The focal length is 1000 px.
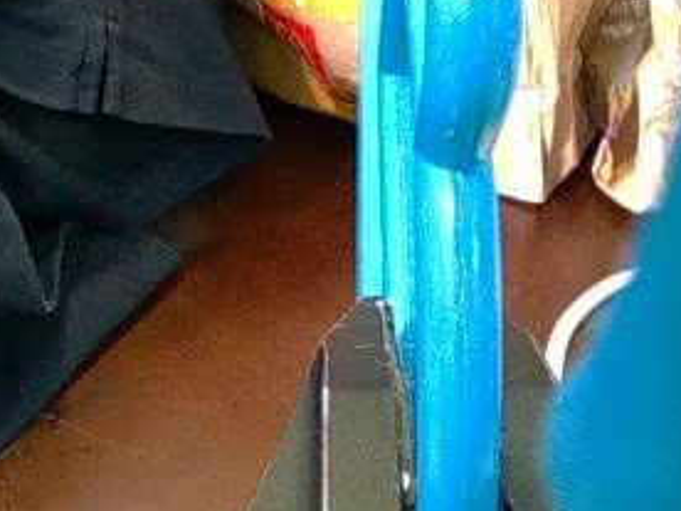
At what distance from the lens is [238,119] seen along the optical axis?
40.4 centimetres

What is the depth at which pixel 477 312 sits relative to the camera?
69 millimetres

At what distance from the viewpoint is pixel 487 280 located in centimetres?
6.9

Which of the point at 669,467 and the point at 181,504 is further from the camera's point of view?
the point at 181,504

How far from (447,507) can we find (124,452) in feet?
0.936

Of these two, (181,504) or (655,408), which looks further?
(181,504)

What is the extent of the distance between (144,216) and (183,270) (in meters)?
0.030

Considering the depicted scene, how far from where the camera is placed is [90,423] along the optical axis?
349 millimetres

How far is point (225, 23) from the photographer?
0.447 metres

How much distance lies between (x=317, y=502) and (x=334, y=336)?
0.70 inches

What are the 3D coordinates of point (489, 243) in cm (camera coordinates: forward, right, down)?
(7.0, 1.0, -0.1)

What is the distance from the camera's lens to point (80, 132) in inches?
14.05

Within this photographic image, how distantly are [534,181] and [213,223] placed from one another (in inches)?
5.69

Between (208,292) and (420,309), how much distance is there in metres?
0.331

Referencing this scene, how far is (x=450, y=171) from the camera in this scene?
0.069 metres

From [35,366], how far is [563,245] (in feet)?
0.737

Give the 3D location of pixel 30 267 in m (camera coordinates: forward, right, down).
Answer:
(0.328, -0.104, 0.003)

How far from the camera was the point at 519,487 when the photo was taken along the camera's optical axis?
0.073m

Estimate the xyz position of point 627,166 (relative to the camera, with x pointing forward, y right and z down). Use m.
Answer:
(0.449, 0.131, -0.042)

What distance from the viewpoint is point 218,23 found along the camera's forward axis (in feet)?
1.324
